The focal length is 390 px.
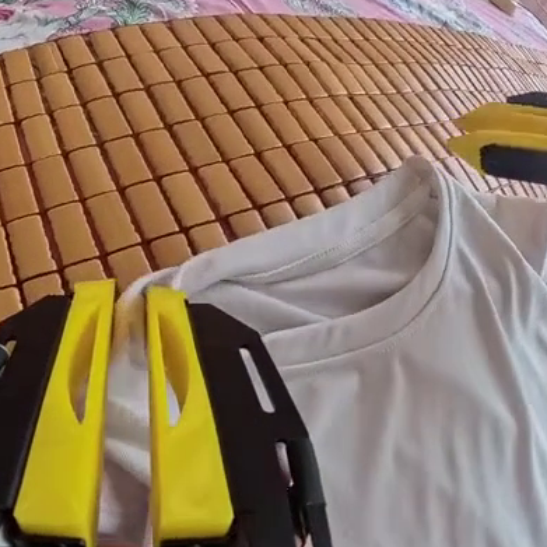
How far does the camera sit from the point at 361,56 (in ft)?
1.21

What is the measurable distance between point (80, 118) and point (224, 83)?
0.11 meters

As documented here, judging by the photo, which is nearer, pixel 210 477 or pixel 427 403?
pixel 210 477

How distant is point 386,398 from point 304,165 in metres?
0.15

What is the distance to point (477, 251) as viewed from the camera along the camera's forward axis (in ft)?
0.97

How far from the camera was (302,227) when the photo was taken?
0.756 ft

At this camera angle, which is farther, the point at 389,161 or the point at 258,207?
the point at 389,161

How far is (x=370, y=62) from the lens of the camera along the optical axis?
14.59 inches

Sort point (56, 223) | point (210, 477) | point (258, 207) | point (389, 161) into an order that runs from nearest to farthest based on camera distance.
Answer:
point (210, 477), point (56, 223), point (258, 207), point (389, 161)

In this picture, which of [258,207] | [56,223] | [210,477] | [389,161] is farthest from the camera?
[389,161]

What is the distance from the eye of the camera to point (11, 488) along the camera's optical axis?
0.167ft

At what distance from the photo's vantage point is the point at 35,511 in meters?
0.05

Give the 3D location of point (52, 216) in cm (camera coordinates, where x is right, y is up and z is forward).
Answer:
(-11.8, 3.3, 18.9)

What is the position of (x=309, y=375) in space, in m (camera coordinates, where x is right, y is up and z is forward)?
(0.021, -0.053, 0.210)

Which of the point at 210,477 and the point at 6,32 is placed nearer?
the point at 210,477

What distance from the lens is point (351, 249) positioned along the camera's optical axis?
24.6 cm

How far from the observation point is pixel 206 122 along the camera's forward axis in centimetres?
25.6

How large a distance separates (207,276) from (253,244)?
31mm

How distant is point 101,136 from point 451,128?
32.7cm

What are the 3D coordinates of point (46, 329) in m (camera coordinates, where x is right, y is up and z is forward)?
(-0.055, -0.014, 0.084)

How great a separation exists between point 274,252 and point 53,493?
6.86 inches

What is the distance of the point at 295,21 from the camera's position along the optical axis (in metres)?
0.36

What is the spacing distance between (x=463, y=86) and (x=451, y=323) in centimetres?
32.7
